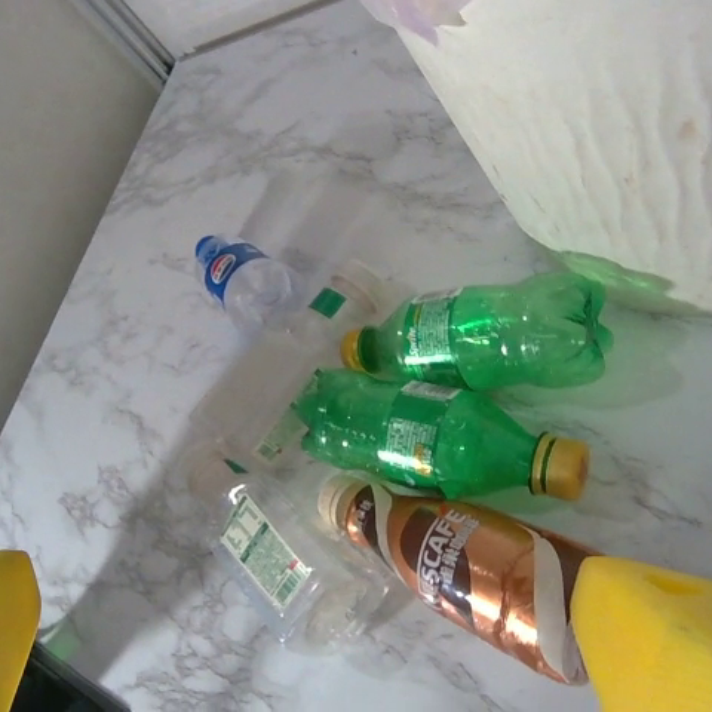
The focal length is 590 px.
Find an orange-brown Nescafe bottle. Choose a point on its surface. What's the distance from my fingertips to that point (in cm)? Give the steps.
Where the fingertips would meet: pixel (306, 586), depth: about 9.3 cm
Orange-brown Nescafe bottle: pixel (499, 574), depth: about 25.2 cm
Ahead = object depth - fingertip depth = 25.2 - 9.3 = 15.9 cm
Right of the fingertips: about 8.5 cm
Down from the fingertips: about 5.7 cm
Distance = sqrt(ahead^2 + right^2 + down^2) = sqrt(15.9^2 + 8.5^2 + 5.7^2) = 18.9 cm
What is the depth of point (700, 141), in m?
0.195
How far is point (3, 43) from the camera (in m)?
0.705
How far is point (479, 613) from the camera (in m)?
0.256
